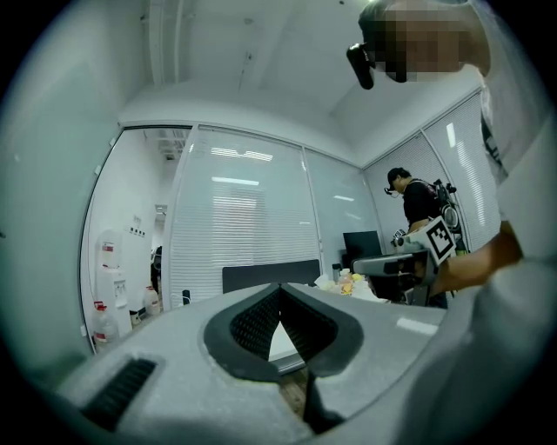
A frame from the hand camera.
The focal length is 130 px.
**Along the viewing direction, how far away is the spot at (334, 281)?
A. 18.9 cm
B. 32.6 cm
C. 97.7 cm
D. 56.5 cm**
C

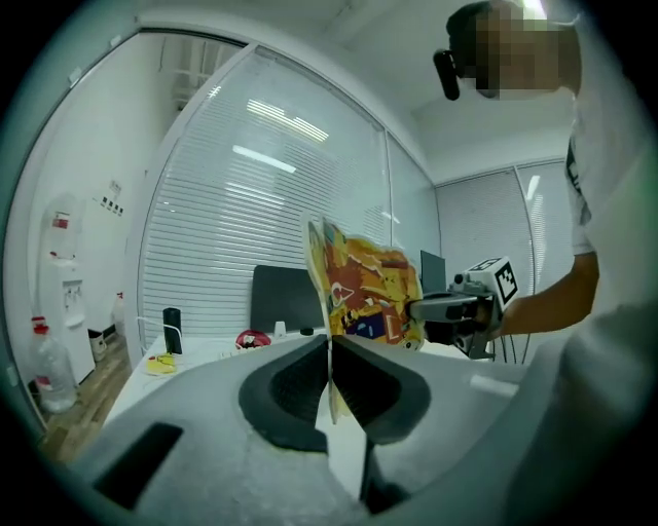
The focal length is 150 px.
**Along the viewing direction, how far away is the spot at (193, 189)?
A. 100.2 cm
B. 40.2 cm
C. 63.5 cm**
B

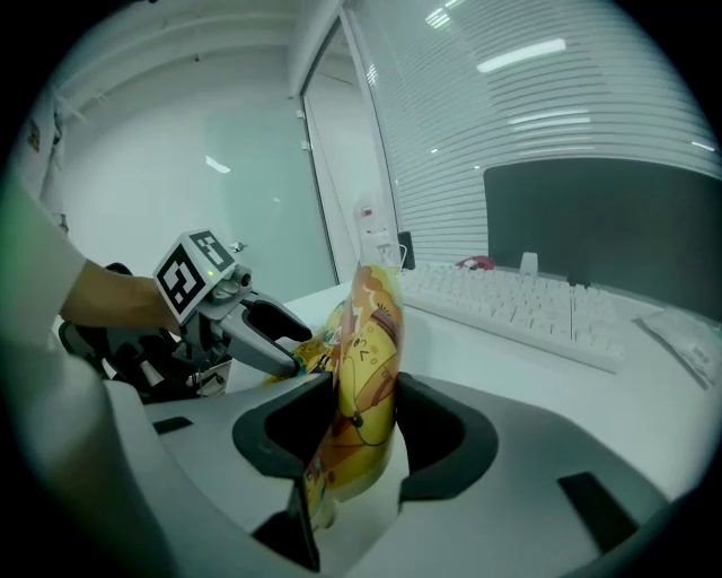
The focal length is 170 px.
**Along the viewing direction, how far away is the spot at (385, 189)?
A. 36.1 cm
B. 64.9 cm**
B

